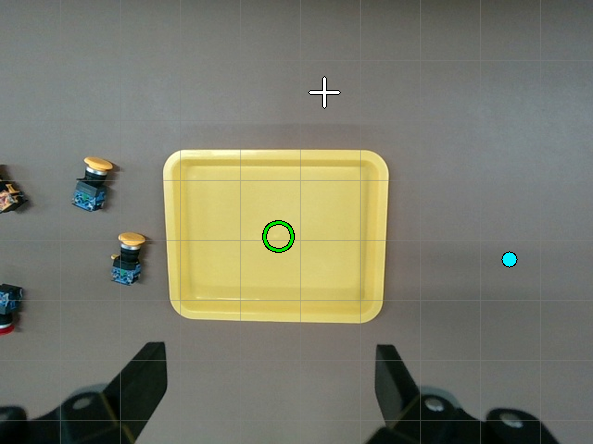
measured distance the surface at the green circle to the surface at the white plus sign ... 22.9 centimetres.
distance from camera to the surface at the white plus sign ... 53.1 centimetres.
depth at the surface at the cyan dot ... 55.8 centimetres.
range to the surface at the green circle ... 56.9 centimetres.
